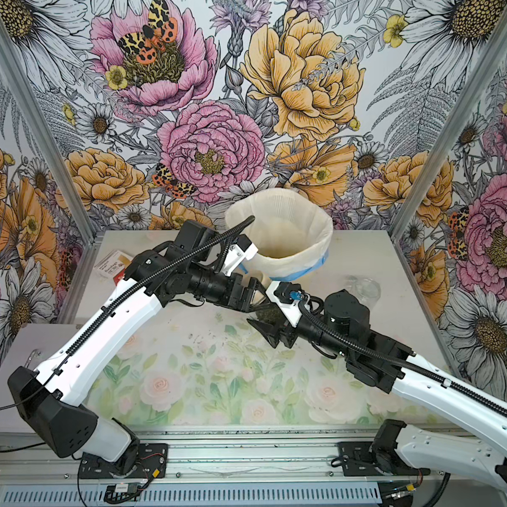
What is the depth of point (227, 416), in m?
0.823
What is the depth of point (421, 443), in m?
0.602
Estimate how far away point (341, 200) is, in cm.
116.9
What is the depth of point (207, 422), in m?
0.813
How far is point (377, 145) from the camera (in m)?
1.001
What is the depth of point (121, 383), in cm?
87.5
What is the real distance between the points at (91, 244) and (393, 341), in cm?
109.2
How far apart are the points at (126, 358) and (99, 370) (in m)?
0.499
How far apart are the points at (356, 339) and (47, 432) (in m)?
0.465
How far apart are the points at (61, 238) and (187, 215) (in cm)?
43.8
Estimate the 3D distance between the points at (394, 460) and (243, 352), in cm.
43.1
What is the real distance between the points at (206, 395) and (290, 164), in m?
0.751
